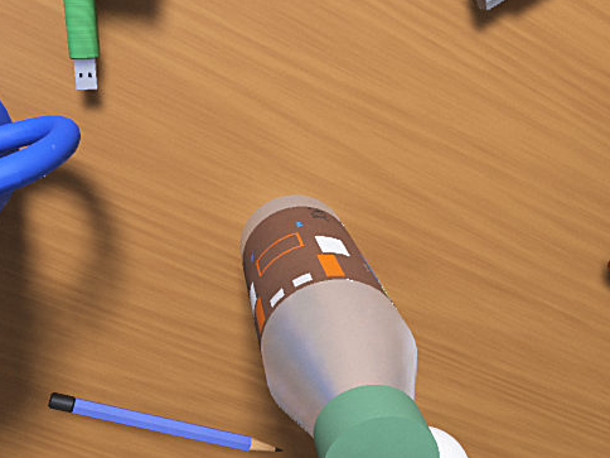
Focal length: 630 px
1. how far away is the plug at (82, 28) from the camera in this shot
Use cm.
22.8 centimetres
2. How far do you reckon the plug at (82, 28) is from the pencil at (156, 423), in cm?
19.0 centimetres
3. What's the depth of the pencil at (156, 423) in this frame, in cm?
30.8 centimetres
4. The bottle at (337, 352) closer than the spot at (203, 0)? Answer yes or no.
Yes
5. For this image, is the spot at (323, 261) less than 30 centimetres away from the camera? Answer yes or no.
Yes
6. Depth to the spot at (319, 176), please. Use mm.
281 millimetres
